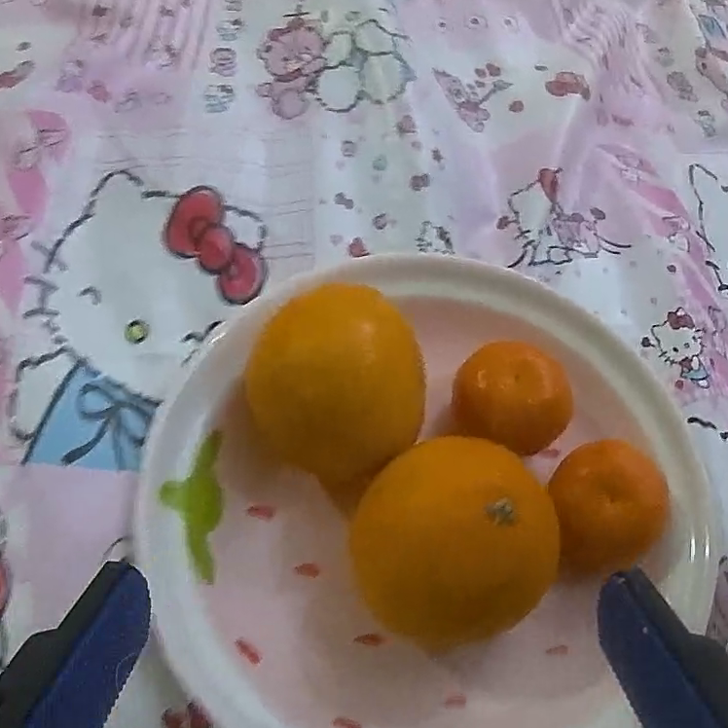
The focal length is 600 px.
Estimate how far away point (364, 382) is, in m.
0.172
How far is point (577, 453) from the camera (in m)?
0.199
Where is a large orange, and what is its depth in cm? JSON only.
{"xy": [452, 541], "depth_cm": 15.3}
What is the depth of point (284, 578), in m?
0.192
